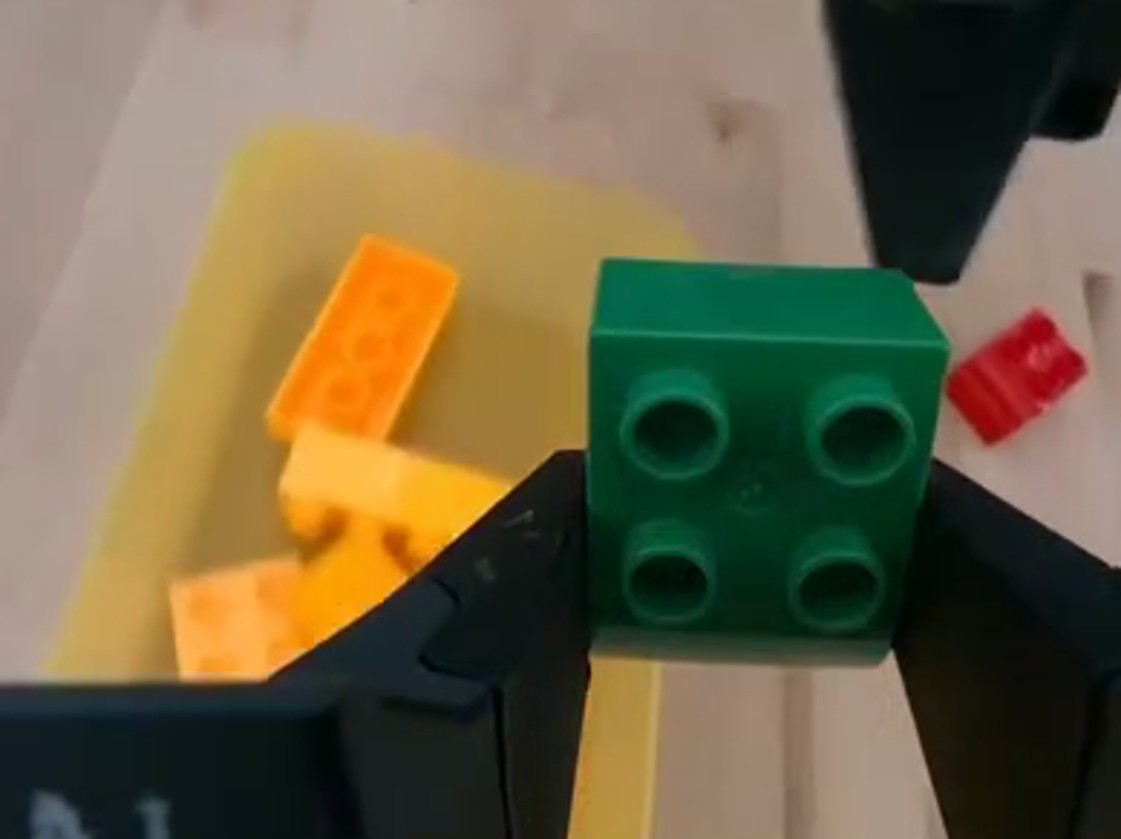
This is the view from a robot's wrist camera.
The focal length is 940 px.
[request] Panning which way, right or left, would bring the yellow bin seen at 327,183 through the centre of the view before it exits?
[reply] Left
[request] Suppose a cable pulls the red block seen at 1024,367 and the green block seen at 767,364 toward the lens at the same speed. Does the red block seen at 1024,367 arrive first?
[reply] No
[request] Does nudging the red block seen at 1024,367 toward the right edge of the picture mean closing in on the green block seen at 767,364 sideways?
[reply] No
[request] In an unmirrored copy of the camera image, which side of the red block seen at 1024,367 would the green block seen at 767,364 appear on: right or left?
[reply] Left
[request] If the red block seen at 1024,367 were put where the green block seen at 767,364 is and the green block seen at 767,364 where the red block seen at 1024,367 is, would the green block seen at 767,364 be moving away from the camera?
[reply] Yes
